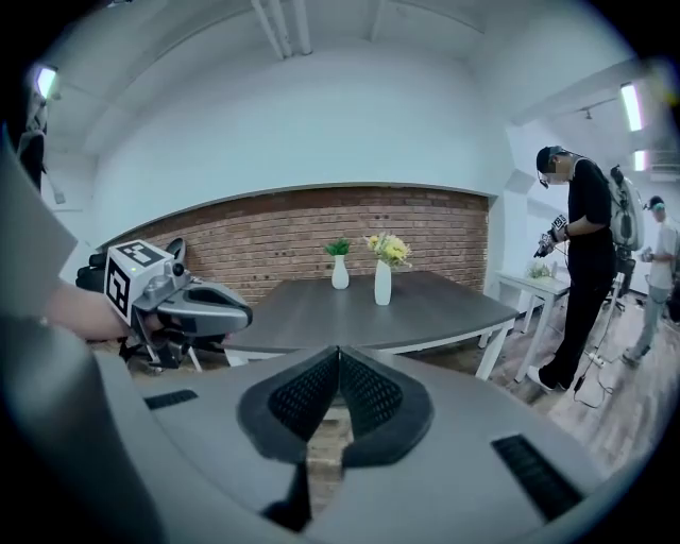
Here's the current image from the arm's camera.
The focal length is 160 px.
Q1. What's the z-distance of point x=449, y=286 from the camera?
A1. 87.0 cm

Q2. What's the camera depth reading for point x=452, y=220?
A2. 117.8 cm

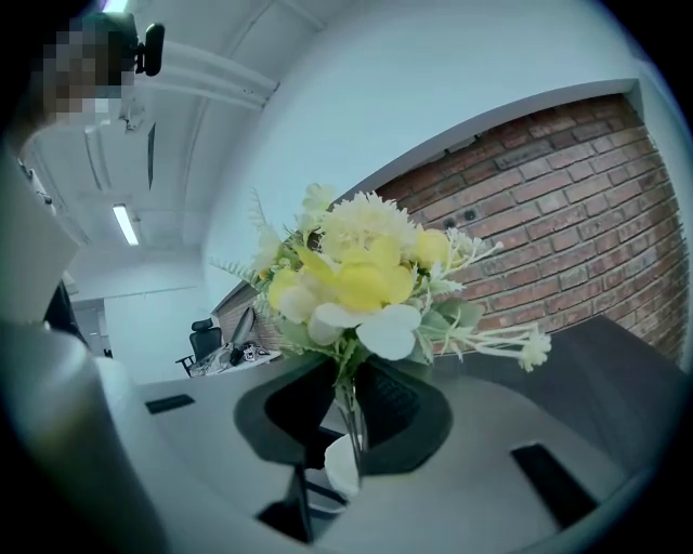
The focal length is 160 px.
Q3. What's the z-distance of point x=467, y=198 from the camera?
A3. 43.1 cm

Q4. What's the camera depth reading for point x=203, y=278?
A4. 295.3 cm

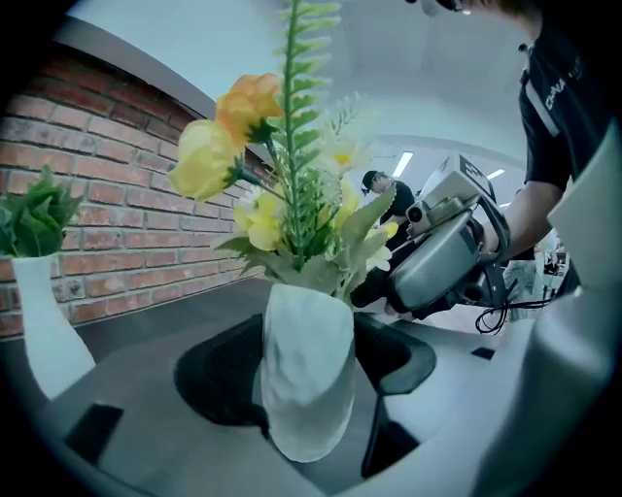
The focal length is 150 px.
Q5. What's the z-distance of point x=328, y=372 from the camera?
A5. 6.4 cm

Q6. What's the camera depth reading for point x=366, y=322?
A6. 7.1 cm

